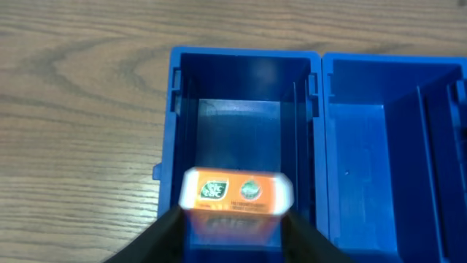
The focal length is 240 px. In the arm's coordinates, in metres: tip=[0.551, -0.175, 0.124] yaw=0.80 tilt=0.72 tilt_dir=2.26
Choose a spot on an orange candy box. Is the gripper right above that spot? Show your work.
Orange candy box: pixel (237, 191)
Going straight down, the gripper lands at: (229, 219)
Offset right in the picture: about 0.002 m
Offset up in the picture: about 0.011 m
Picture right, in the arm's axes = (cos(yaw), sin(yaw)) = (cos(0.80), sin(0.80)) = (0.697, 0.717)
Picture up, in the arm's axes = (-sin(yaw), cos(yaw)) = (-0.717, 0.697)
Move = offset right * picture right + offset up * picture up = 0.002 * (0.697, 0.717) + 0.011 * (-0.717, 0.697) = (-0.006, 0.009) m
Goal = tip + move = (0.551, -0.175) + (-0.006, 0.009) = (0.545, -0.166) m
Distance to move = sqrt((-0.006)^2 + 0.009^2) = 0.011 m
Lined up (within 0.02 m)? 0.011 < 0.02, so yes
